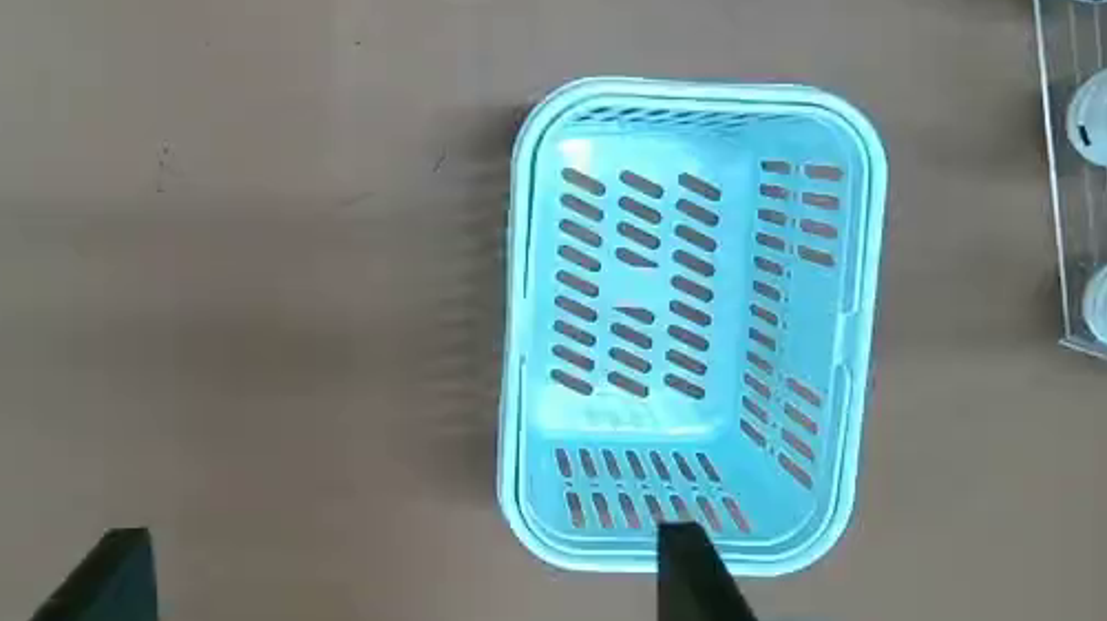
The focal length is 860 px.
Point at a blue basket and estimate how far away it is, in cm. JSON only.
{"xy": [701, 222], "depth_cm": 60.9}
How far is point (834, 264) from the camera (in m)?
0.484
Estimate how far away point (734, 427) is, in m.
0.616
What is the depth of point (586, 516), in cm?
53.0
